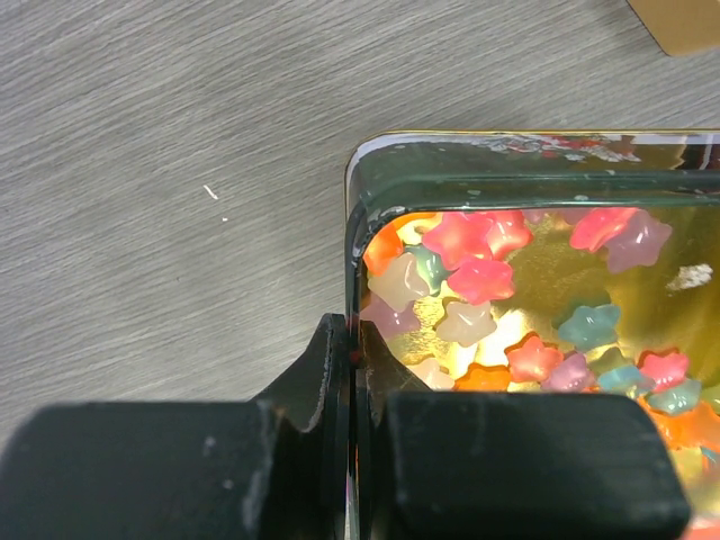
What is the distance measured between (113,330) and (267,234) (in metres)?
0.122

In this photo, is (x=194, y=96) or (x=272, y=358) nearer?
(x=194, y=96)

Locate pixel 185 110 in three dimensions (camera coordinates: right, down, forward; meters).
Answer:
(-0.100, -0.092, 0.249)

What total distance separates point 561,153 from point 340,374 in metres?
0.096

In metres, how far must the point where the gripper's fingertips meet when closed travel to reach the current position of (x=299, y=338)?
0.146

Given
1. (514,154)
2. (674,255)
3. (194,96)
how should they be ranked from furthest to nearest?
(194,96) > (674,255) > (514,154)

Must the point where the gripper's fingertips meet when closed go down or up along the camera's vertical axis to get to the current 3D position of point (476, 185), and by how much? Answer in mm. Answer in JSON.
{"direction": "up", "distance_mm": 42}

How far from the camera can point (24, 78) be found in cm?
24.4

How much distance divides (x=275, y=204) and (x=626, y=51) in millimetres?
216

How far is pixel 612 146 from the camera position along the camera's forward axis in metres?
0.141

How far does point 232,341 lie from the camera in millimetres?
289

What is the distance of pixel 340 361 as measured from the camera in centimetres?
10.6

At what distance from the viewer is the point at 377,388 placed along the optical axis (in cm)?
8.5

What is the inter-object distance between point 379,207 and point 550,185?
48 millimetres

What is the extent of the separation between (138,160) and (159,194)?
0.072ft

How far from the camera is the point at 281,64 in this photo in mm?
243

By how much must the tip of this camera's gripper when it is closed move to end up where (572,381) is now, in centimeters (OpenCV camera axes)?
(8.6, 2.5, 2.3)

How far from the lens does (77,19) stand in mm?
236

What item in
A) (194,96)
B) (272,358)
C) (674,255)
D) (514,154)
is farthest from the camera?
(272,358)

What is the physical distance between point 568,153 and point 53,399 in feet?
1.127

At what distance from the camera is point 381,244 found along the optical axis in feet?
0.460

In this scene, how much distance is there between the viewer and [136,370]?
0.964ft

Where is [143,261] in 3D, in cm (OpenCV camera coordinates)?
(-13.5, -0.7, 27.3)

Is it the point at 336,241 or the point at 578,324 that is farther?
the point at 336,241

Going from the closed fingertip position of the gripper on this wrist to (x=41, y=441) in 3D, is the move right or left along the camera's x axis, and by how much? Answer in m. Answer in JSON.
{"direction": "left", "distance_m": 0.020}

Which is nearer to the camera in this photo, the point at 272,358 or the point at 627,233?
the point at 627,233

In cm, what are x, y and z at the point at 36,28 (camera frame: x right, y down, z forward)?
(-17.6, -13.2, 23.7)
